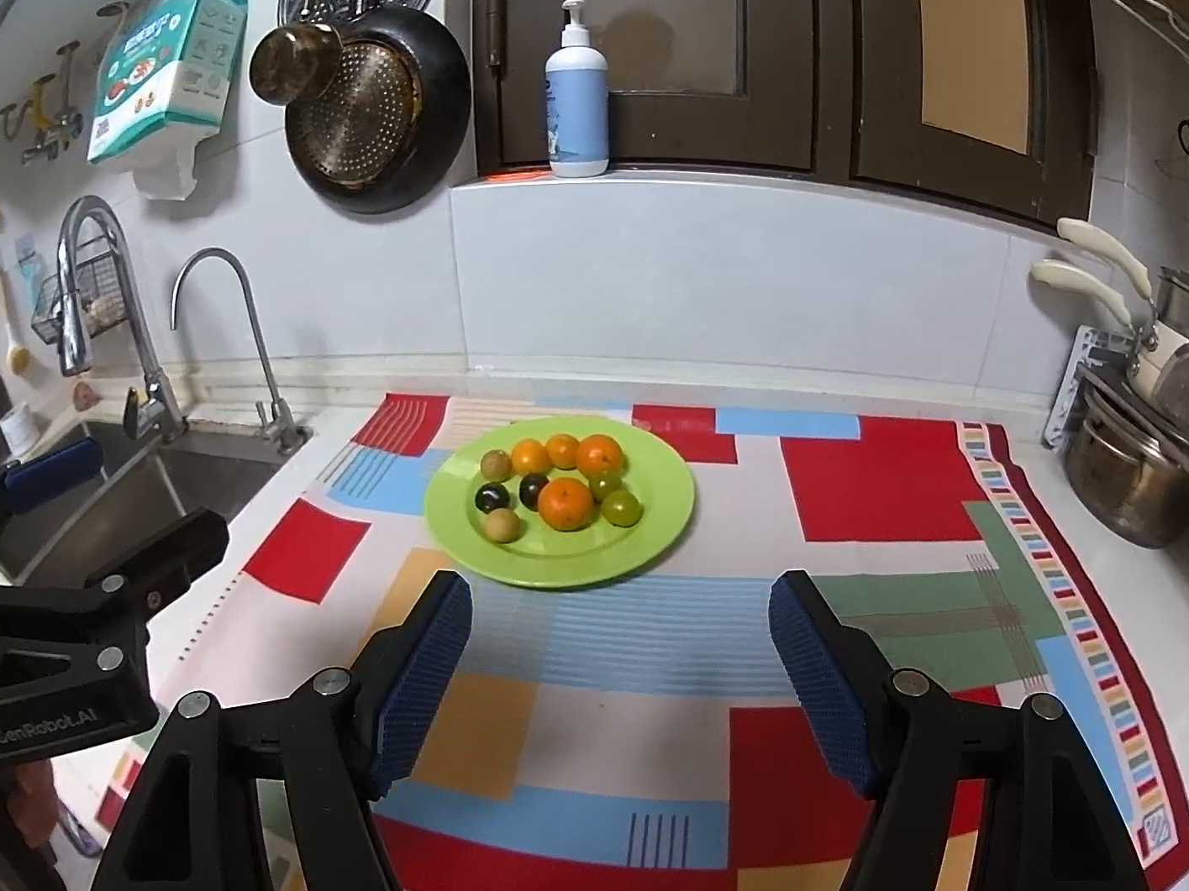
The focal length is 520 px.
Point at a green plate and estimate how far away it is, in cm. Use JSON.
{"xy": [663, 523], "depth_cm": 37.8}
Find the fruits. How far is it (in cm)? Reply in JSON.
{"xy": [566, 504], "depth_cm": 37.4}
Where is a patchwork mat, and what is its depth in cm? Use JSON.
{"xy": [881, 490], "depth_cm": 43.2}
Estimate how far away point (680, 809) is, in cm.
21.0
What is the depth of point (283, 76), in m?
0.31
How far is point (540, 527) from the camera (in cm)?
39.2
